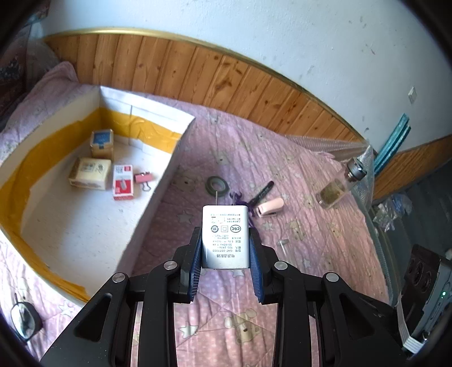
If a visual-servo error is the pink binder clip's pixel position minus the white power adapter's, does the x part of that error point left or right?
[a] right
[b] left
b
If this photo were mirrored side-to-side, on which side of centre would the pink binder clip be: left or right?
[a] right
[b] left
a
